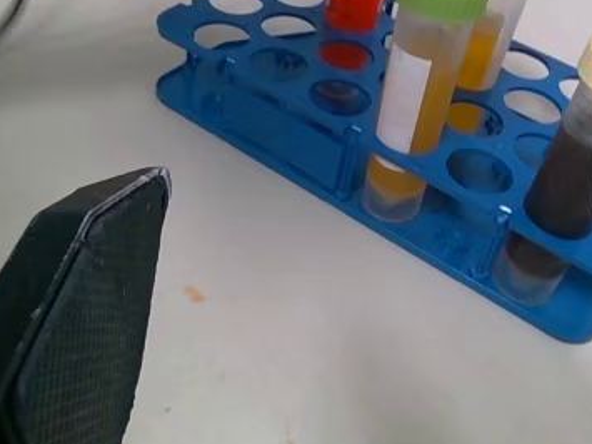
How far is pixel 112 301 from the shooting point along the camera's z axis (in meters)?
0.079

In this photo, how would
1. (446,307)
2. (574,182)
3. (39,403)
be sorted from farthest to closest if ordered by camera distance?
(446,307), (574,182), (39,403)

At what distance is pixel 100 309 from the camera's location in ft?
0.249

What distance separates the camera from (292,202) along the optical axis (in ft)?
0.991

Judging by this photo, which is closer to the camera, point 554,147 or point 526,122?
point 554,147

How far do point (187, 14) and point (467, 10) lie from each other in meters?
0.154

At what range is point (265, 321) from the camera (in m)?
0.254

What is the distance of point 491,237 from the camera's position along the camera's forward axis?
0.265 m

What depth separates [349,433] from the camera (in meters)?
0.227

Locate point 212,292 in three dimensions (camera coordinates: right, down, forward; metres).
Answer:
(-0.032, 0.027, 0.259)

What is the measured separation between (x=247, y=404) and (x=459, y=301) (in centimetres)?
10.0

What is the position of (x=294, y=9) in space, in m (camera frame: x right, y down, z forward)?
(0.000, -0.112, 0.339)

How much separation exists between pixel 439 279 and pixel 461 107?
3.25 inches

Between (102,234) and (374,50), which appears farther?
(374,50)

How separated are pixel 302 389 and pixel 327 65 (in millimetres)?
149

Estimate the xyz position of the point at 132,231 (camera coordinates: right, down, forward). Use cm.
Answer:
(-2.1, 0.1, 8.7)

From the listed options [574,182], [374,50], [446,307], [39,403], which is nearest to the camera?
[39,403]

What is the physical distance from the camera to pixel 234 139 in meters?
0.320

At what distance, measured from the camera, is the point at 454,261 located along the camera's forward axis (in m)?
0.282

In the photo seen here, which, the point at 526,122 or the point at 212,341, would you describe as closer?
the point at 212,341

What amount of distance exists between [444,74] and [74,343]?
0.203 meters

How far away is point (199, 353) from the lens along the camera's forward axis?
0.788 feet

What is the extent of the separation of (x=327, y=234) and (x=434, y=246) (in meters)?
0.047
